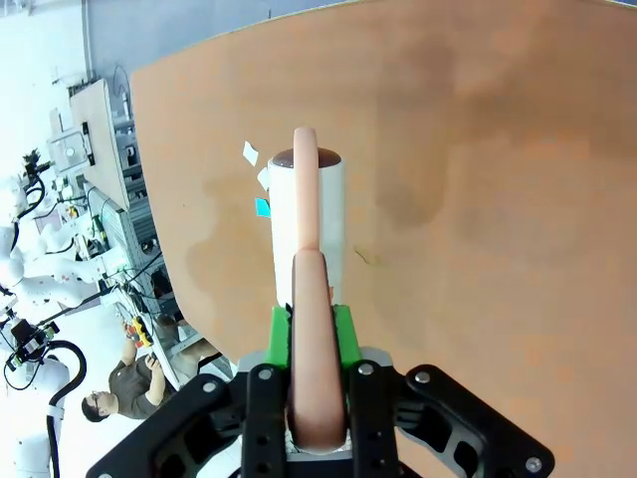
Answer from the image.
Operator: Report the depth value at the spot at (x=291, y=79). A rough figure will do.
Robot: 0.31 m
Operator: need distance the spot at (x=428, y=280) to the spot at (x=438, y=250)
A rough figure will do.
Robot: 0.03 m
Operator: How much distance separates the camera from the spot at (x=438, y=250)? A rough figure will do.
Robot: 0.27 m
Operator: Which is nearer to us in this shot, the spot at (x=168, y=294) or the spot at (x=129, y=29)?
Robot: the spot at (x=168, y=294)
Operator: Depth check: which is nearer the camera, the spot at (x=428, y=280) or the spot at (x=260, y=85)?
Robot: the spot at (x=428, y=280)
